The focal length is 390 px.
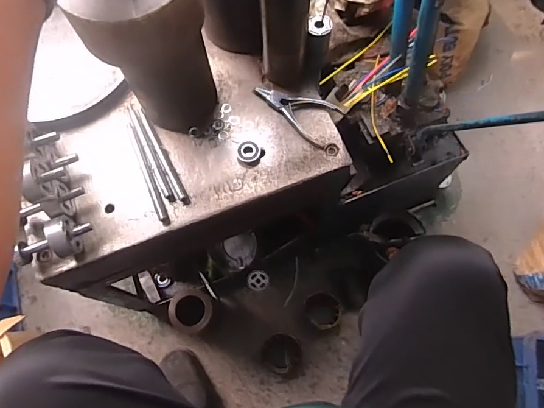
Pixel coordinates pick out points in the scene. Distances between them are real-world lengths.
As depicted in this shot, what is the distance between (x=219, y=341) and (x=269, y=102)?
567 millimetres

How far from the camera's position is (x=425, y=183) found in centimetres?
91.6

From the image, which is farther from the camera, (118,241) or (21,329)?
(21,329)

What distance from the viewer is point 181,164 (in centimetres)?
56.2

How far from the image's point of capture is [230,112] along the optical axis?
0.589m

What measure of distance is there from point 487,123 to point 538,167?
0.689 metres

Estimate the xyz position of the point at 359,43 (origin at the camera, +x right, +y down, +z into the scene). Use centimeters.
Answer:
(16.5, -30.1, 73.1)

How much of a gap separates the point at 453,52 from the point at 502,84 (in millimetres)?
189

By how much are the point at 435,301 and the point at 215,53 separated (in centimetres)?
48.3

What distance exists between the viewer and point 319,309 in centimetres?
88.3

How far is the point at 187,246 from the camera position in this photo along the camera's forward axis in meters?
0.928

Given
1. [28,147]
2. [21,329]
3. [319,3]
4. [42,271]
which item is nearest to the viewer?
[28,147]

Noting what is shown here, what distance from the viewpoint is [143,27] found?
0.384 meters

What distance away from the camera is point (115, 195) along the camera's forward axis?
21.63 inches

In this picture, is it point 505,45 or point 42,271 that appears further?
point 505,45

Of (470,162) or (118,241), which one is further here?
(470,162)

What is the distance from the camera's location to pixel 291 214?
0.938 m

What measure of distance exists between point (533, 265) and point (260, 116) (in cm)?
72.5

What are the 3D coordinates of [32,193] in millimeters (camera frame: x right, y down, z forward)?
(-272, -12, 442)

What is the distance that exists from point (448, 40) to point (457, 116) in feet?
0.696

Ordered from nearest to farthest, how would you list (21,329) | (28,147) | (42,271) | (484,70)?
(28,147)
(42,271)
(21,329)
(484,70)

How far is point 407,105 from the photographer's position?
63.8 centimetres

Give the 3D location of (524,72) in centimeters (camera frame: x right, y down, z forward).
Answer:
(77.3, -40.2, 119.2)
